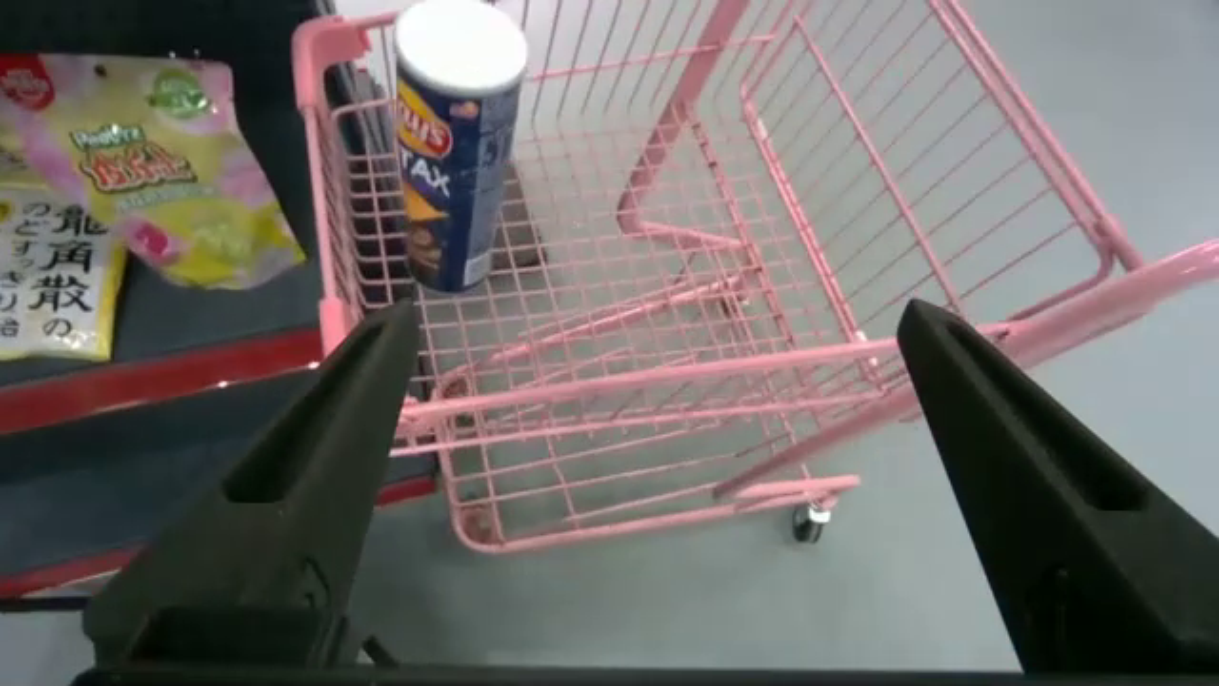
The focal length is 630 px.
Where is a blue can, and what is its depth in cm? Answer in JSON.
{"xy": [454, 143], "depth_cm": 33.7}
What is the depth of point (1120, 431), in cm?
118.2
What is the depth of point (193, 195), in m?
0.49
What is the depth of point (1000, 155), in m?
1.48
